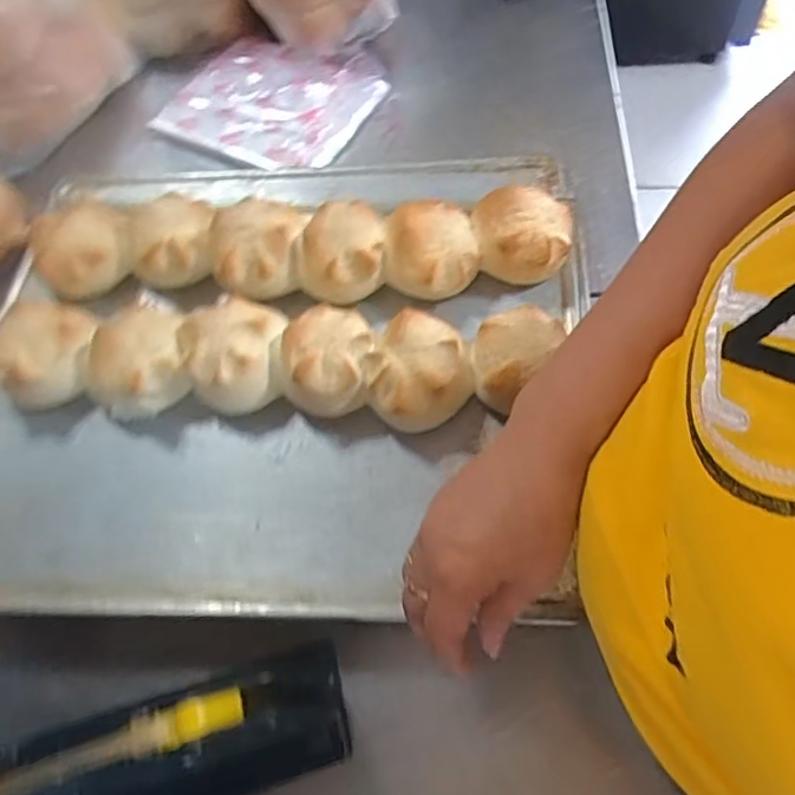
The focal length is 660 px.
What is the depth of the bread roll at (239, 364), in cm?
47.6
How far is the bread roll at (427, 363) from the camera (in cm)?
46.8
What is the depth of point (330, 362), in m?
0.446
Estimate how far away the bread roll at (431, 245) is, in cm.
51.6
